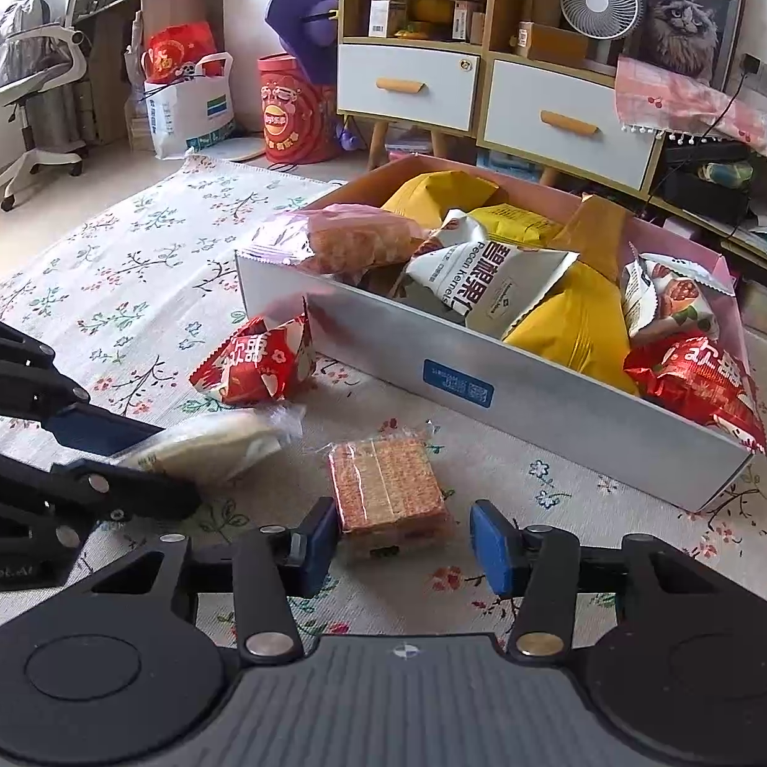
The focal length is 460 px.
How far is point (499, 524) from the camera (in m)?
0.108
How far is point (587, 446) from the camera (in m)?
0.180
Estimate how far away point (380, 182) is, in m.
0.301
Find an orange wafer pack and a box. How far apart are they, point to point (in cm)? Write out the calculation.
Orange wafer pack: at (385, 488), depth ≈ 14.0 cm
Box: at (530, 395), depth ≈ 17.8 cm
Difference across the image ≈ 6.2 cm
Depth difference = 17.8 - 14.0 = 3.8 cm
Distance = sqrt(difference across the image^2 + depth difference^2) = sqrt(6.2^2 + 3.8^2) = 7.3 cm
